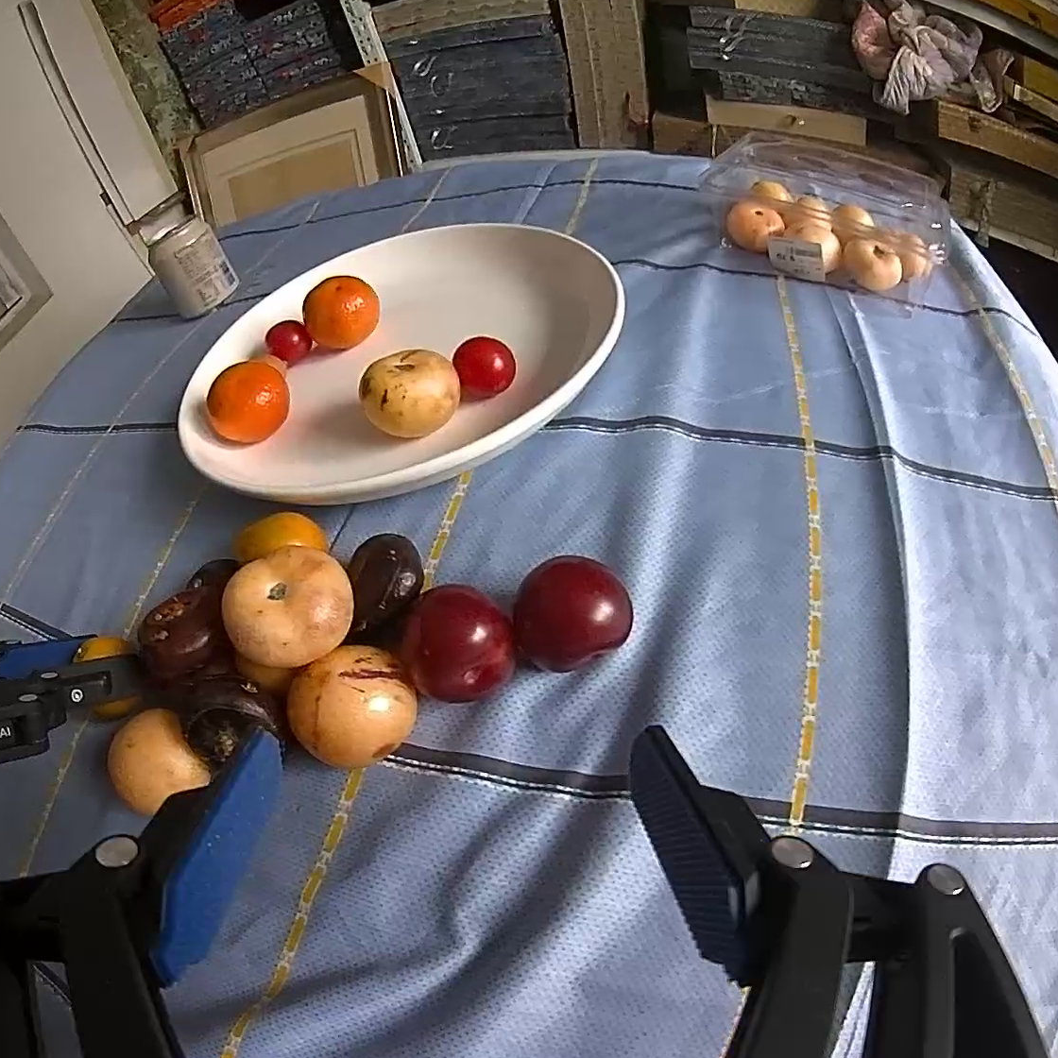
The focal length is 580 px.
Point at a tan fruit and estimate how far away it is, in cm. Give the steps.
Location: (285, 607)
Endpoints: (229, 637), (347, 578)
Apparent size = √((347 - 229)² + (637 - 578)²) = 132 px
True size ≈ 4.4 cm
Depth = focal length · true size / apparent size = 580 · 4.4 / 132 = 19.3 cm
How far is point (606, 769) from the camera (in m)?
0.18
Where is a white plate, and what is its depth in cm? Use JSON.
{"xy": [533, 287], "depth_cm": 31.8}
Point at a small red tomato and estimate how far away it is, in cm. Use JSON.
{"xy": [486, 365], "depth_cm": 25.5}
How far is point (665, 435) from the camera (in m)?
0.24
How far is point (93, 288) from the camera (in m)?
1.13
